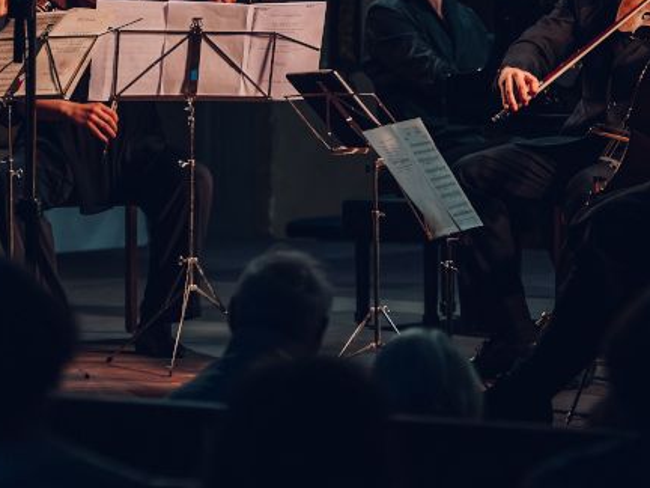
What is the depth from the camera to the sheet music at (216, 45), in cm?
895.4
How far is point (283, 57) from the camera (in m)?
8.954
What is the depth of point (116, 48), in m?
8.891
